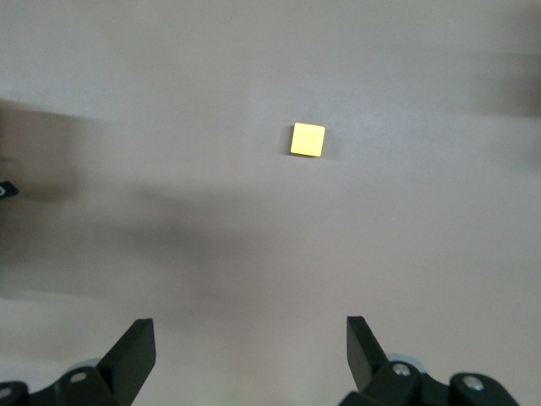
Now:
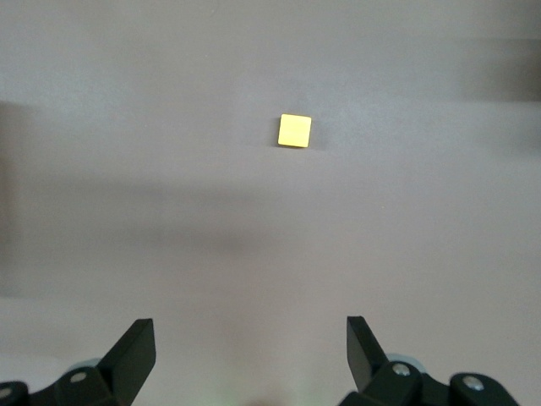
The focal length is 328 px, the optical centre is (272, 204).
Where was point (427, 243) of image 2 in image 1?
[436, 255]
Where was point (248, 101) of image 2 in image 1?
[261, 109]
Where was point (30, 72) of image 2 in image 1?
[43, 73]
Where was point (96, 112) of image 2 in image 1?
[108, 114]
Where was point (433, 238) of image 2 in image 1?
[442, 250]
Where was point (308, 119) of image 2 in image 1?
[322, 129]
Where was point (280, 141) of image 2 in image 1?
[292, 150]
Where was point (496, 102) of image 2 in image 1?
[509, 117]
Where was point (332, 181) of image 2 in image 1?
[343, 191]
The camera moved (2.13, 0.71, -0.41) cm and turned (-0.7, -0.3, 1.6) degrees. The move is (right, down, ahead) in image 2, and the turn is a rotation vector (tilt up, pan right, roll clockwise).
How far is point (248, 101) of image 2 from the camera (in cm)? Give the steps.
Same point in image 1: (261, 109)
Lens distortion: small
Corrected for the turn = (261, 109) rotated by (0.7, 0.3, -1.6) degrees = (260, 105)
Parallax in x = 260 - 248 = 12 px
Pixels from centre = 260 - 272 = -12 px
Depth = (focal length * move right - pixels from centre * move ahead) / parallax = (328 * 2.13 - (-12) * (-0.41)) / 12 = (698.64 - 4.92) / 12 = 693.72 / 12 = 57.8 cm
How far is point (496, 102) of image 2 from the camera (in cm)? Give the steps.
Same point in image 1: (509, 117)
Lens distortion: small
Corrected for the turn = (509, 117) rotated by (0.7, 0.3, -1.6) degrees = (510, 106)
Parallax in x = 510 - 496 = 14 px
Pixels from centre = 510 - 272 = 238 px
Depth = (focal length * move right - pixels from centre * move ahead) / parallax = (328 * 2.13 - 238 * (-0.41)) / 14 = (698.64 - (-97.58)) / 14 = 796.22 / 14 = 56.9 cm
